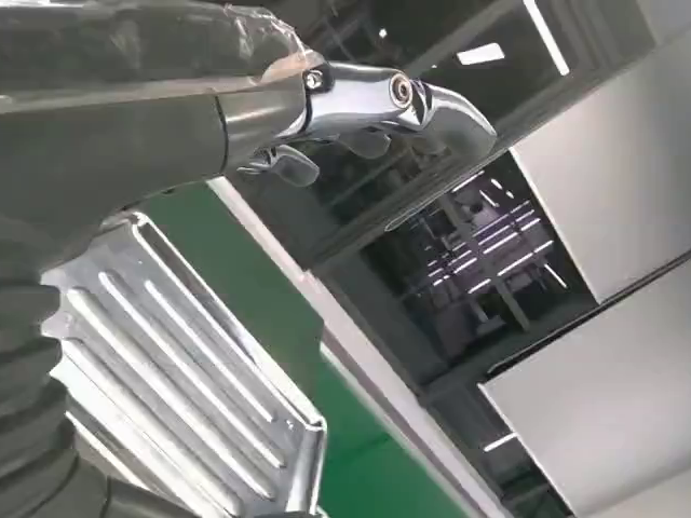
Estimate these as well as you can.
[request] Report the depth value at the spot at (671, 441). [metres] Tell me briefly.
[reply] The depth is 2.68 m.
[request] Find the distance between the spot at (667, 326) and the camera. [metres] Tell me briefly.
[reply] The depth is 2.57 m.
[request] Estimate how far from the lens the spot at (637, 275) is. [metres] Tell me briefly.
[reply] The spot at (637, 275) sits about 2.53 m away.
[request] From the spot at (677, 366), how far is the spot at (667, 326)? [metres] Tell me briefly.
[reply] The distance is about 0.26 m.
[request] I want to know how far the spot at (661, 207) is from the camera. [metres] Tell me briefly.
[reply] 2.44 m from the camera.
